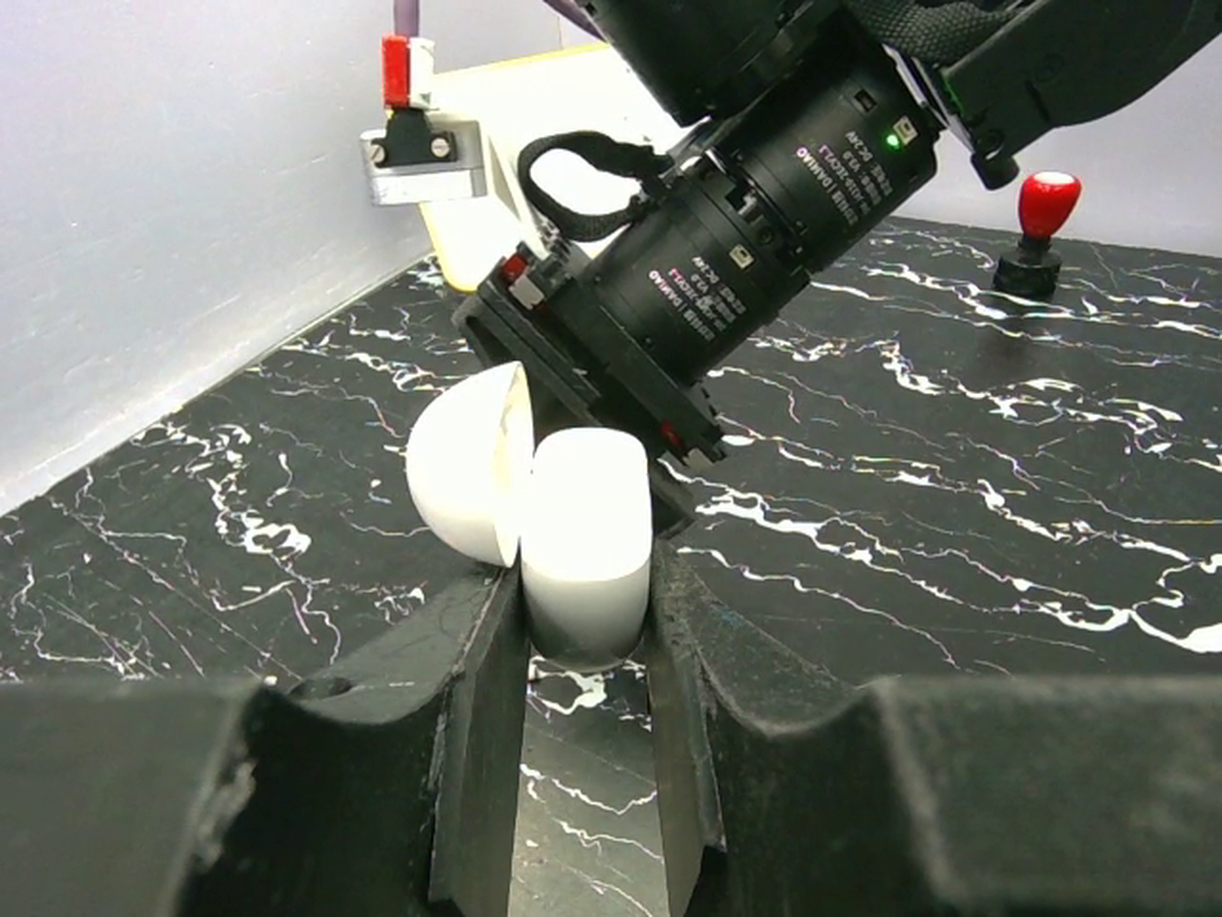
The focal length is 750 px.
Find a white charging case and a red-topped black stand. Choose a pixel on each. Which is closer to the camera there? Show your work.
White charging case: at (587, 537), depth ≈ 11.7 cm
Red-topped black stand: at (1035, 218), depth ≈ 50.3 cm
Compare the depths: 11.7 < 50.3
Closer to the camera: white charging case
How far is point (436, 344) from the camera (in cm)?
56.0
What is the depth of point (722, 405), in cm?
46.2
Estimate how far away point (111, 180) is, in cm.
48.8
